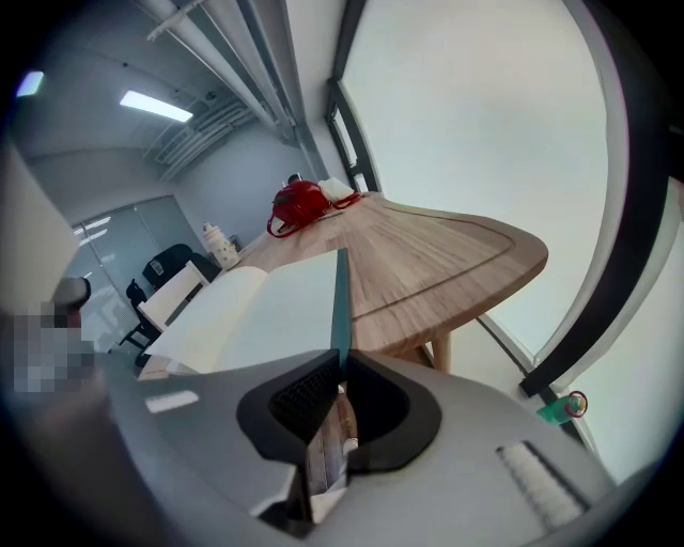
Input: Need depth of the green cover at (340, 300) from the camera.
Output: 0.159 meters
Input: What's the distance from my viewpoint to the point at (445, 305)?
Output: 0.117 meters
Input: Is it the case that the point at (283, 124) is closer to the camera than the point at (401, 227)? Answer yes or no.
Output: no
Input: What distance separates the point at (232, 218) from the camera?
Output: 3.045 meters
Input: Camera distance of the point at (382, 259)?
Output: 0.208 meters
